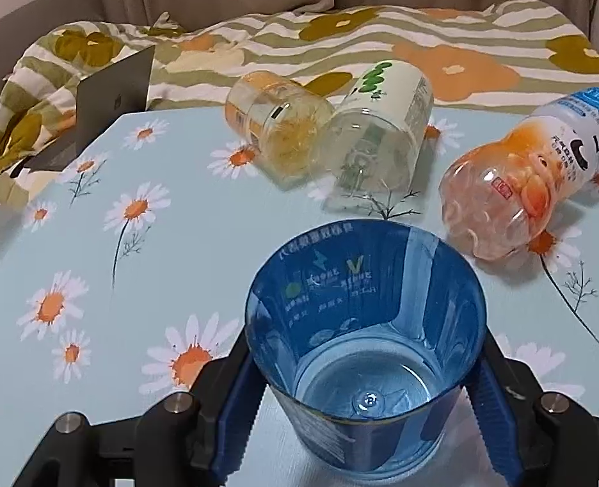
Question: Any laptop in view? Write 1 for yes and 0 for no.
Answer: 1

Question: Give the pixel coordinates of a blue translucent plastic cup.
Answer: (365,354)

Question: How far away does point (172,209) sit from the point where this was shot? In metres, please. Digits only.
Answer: 0.286

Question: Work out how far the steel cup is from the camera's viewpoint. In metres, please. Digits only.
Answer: not in frame

